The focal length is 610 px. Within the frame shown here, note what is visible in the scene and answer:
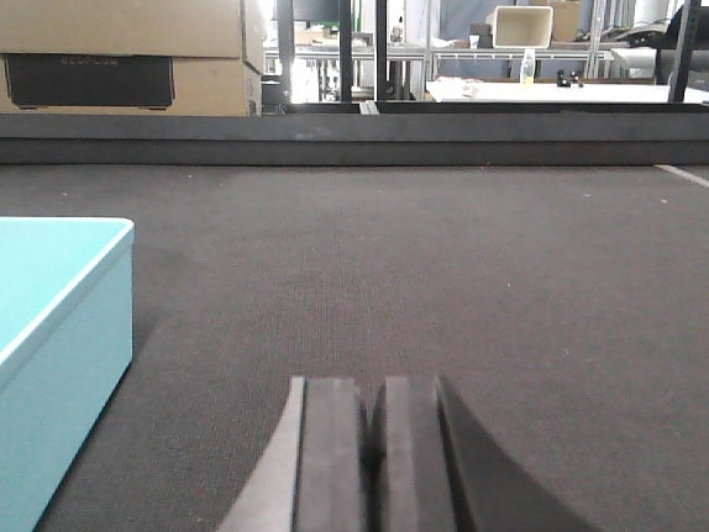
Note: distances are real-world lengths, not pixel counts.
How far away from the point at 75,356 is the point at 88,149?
74.0cm

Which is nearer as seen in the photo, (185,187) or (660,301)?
(660,301)

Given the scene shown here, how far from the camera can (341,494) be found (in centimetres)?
8.3

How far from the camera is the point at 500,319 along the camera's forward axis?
496 millimetres

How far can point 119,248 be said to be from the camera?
387 millimetres

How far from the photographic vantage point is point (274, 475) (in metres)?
0.088

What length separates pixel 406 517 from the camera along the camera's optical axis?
3.12 inches

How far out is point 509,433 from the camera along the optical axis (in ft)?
1.194

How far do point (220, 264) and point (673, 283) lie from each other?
427 millimetres

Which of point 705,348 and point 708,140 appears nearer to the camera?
point 705,348

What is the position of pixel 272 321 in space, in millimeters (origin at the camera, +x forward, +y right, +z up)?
(491, -66, -44)

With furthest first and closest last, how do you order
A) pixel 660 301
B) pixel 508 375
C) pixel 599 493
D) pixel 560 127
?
pixel 560 127 > pixel 660 301 > pixel 508 375 > pixel 599 493

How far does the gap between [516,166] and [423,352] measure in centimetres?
61.3

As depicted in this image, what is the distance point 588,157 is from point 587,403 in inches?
26.89

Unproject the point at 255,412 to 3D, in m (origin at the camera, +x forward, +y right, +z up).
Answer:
(0.382, -0.062, -0.091)

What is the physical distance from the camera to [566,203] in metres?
0.790

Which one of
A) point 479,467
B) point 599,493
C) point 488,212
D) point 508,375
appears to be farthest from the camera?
point 488,212

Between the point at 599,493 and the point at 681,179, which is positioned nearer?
the point at 599,493

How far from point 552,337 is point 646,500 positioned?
0.166 meters

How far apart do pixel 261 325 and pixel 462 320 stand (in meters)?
0.161

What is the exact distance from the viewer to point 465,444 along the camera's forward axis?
0.092 metres

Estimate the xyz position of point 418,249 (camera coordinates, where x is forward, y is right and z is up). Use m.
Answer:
(0.636, 0.066, 0.017)

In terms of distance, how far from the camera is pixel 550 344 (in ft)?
1.498
